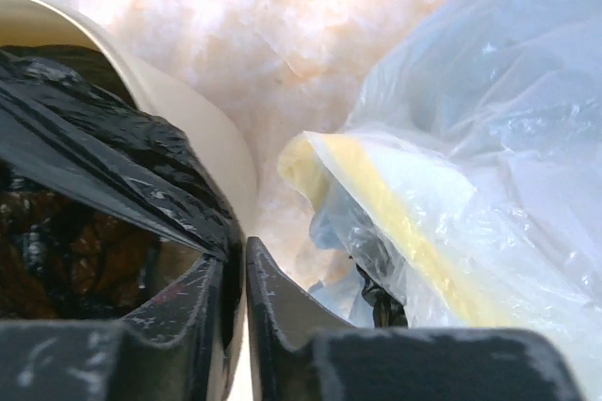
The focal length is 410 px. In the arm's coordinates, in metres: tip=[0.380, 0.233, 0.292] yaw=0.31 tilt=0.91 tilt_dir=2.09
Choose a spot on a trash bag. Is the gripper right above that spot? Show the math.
Trash bag: pixel (21, 207)
Spot straight below the gripper: (236, 243)
Error right in the image ~ -0.182 m
Error up in the image ~ 0.006 m
Image right, in the arm's axes = (cos(yaw), sin(yaw)) = (cos(0.31), sin(0.31)) = (0.952, 0.305)
Image up, in the arm's axes = (-sin(yaw), cos(yaw)) = (-0.305, 0.952)
Move = error right * image right + error up * image up = -0.182 * (0.952, 0.305) + 0.006 * (-0.305, 0.952) = (-0.175, -0.050) m
New position = tip + move = (0.380, 0.233) + (-0.175, -0.050) = (0.205, 0.183) m
Length of the move = sqrt((-0.175)**2 + (-0.050)**2) = 0.182 m
Lined up (within 0.02 m)? 0.182 >= 0.02, so no
